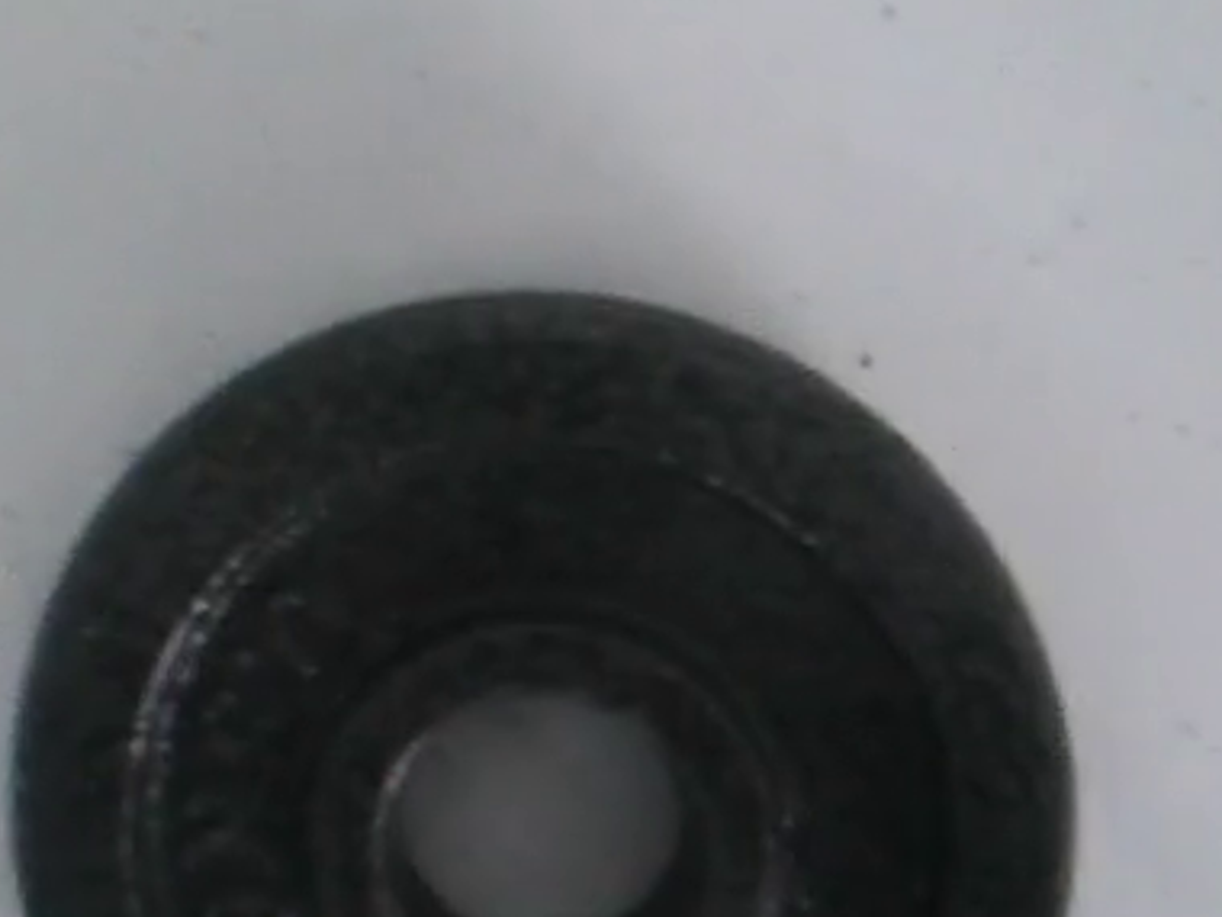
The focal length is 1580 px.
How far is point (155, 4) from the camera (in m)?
0.14
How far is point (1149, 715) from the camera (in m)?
0.15
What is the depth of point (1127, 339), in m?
0.14
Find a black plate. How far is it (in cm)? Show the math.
Location: (863, 677)
Endpoints: (14, 810), (1069, 810)
Size in pixels = 1069 - 14 = 1055 px
Real size ≈ 9.1 cm
Depth = focal length × real size / size in pixels = 1580 × 9.1 / 1055 = 13.6 cm
